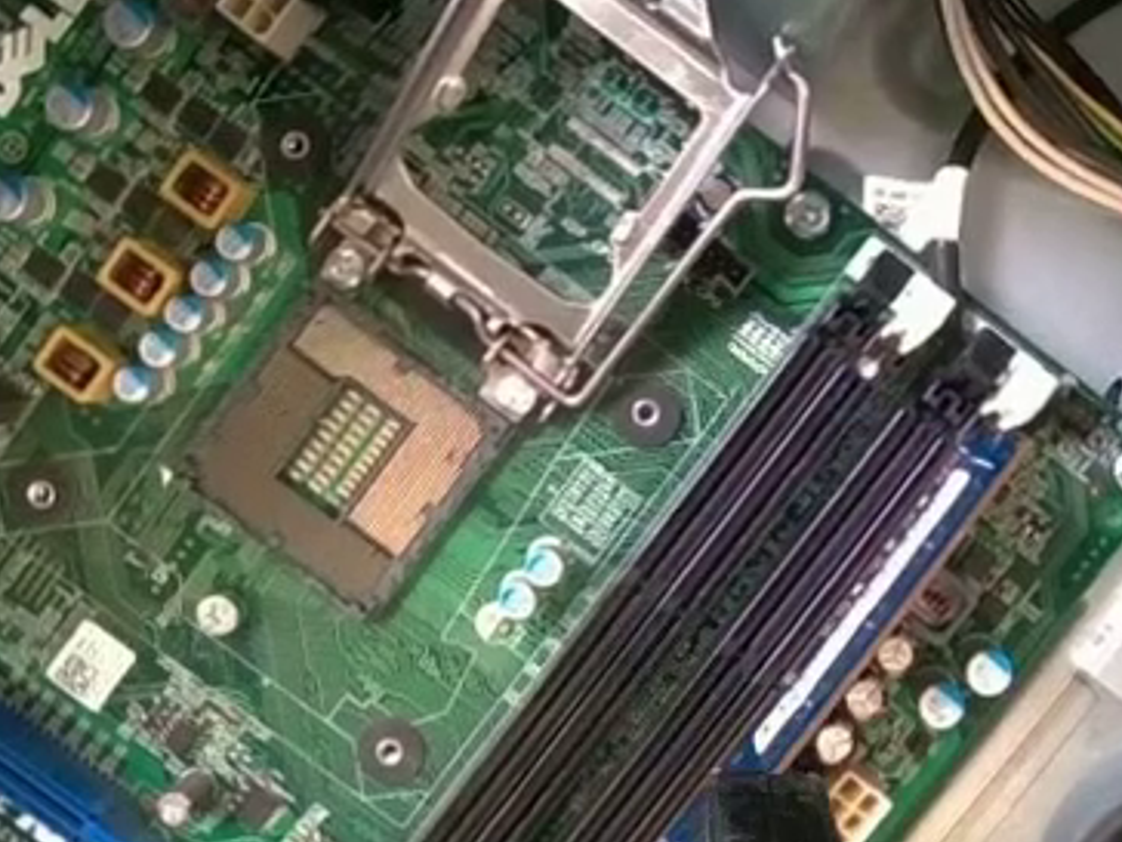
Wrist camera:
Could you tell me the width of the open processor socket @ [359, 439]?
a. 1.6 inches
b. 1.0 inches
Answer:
a. 1.6 inches
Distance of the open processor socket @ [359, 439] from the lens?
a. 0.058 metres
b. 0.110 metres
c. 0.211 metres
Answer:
c. 0.211 metres
